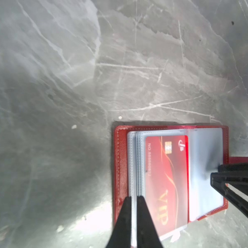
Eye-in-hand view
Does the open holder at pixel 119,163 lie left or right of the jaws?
I'd say left.
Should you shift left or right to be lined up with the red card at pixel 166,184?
Right!
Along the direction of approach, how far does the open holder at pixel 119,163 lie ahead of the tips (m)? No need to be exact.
Roughly 0.03 m ahead of the tips.
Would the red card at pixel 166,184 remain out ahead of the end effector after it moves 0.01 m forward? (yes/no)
yes
